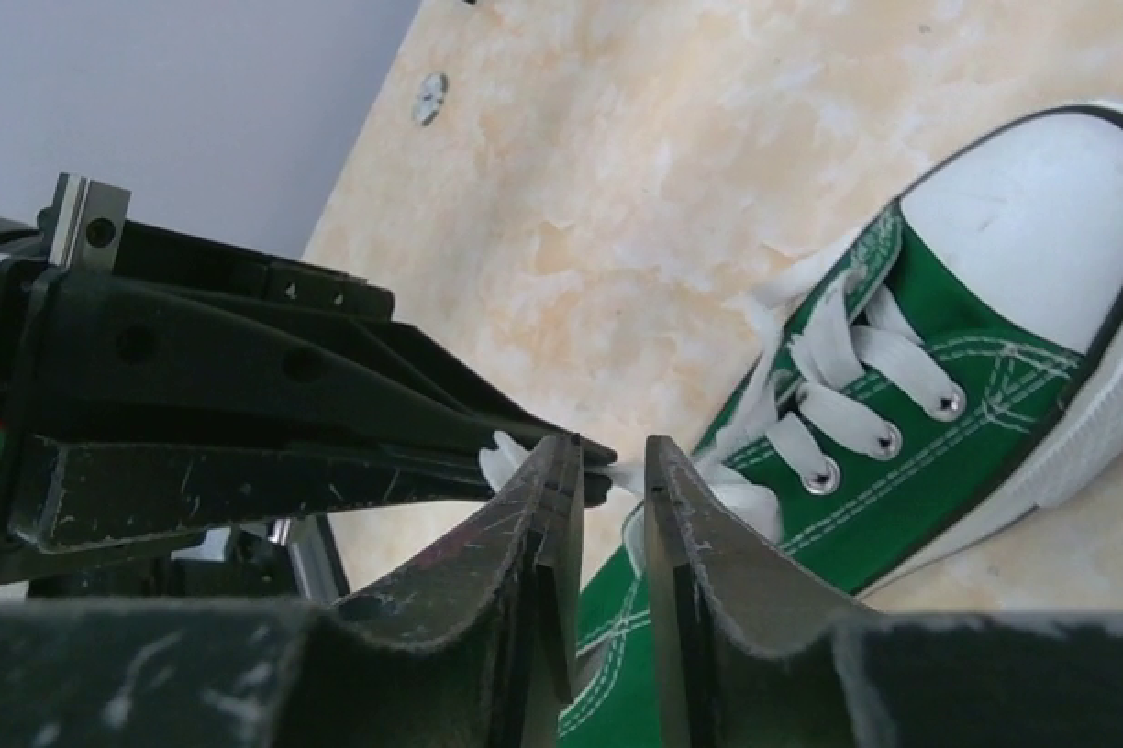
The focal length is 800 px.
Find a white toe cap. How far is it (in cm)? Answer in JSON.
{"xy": [1032, 208], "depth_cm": 18.7}
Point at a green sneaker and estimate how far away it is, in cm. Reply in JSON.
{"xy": [971, 360], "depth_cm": 18.4}
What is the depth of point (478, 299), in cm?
44.5
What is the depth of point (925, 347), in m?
0.19
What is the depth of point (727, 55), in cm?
34.4
